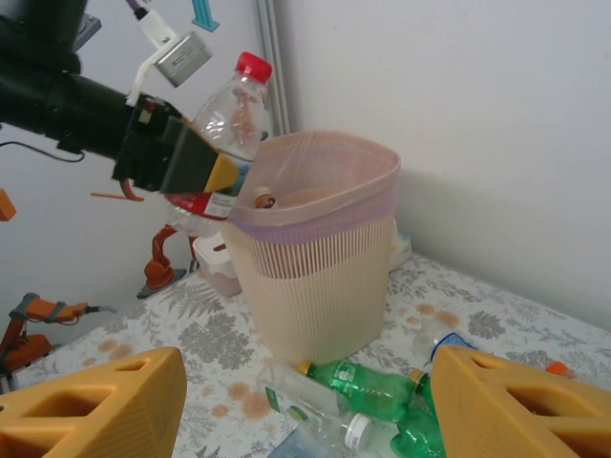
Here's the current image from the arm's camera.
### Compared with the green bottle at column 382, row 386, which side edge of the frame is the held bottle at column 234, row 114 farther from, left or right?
Right

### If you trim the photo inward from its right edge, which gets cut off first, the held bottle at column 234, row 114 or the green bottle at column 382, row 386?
The green bottle

